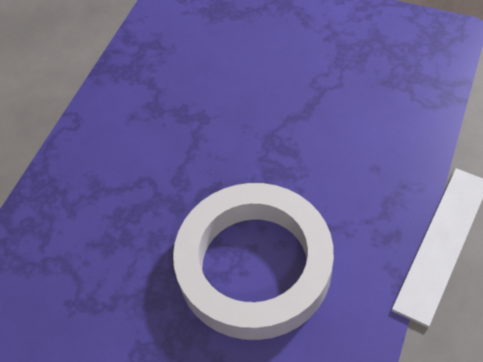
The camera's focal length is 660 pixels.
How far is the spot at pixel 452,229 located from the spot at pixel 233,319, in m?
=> 0.174 m
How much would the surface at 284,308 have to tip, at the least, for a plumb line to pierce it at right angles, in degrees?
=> 0°
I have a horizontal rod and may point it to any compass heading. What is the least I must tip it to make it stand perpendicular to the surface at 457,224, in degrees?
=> 90°
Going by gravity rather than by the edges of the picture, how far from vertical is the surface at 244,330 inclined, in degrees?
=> 1°
